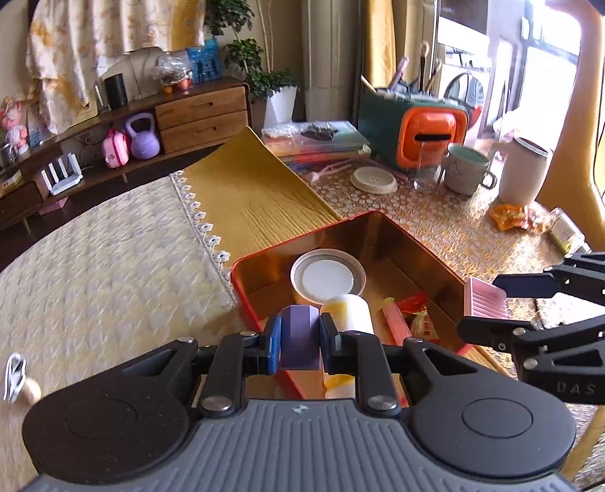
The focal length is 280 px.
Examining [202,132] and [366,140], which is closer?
[366,140]

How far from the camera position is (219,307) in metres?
0.296

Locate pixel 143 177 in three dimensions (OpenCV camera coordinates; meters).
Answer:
(-0.934, -0.444, 1.469)

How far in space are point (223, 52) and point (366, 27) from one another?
87.5 cm

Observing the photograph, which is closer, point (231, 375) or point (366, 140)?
point (231, 375)

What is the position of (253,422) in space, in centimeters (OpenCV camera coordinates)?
(-1.0, 3.7, 5.3)

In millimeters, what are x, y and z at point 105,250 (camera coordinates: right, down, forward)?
(-301, -3, 366)

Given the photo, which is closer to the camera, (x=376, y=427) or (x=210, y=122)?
(x=376, y=427)

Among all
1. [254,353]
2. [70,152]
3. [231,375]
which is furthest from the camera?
[70,152]

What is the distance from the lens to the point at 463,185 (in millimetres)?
444

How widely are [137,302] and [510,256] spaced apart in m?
0.521

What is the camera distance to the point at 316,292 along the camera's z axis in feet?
0.895

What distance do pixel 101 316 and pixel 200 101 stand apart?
1.370 metres

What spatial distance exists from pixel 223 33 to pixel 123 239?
154.8 centimetres

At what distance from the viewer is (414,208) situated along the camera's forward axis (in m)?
0.429

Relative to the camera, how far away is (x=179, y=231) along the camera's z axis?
390 millimetres

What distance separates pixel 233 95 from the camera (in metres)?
1.348

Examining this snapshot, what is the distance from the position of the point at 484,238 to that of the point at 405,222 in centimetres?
13.4

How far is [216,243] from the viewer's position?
0.369 metres

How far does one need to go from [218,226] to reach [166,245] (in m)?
0.082

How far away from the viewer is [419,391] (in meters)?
0.068

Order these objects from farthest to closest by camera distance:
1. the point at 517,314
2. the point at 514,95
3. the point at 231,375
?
the point at 514,95 > the point at 517,314 > the point at 231,375

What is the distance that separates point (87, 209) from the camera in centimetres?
132.8
